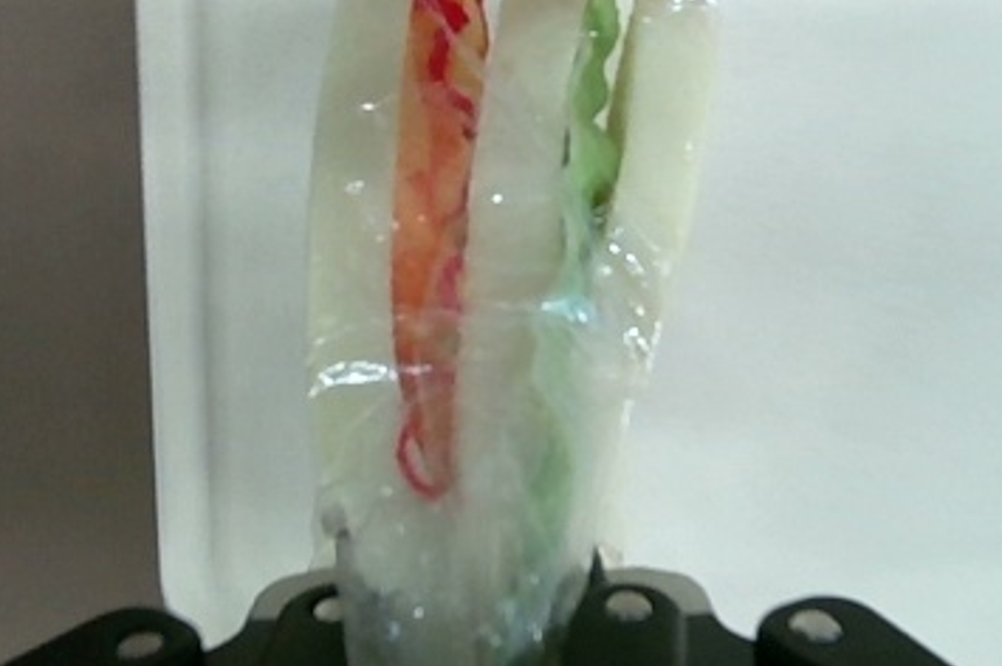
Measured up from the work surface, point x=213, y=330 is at 0 mm.
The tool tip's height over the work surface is 124 mm.
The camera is 264 mm above the work surface.
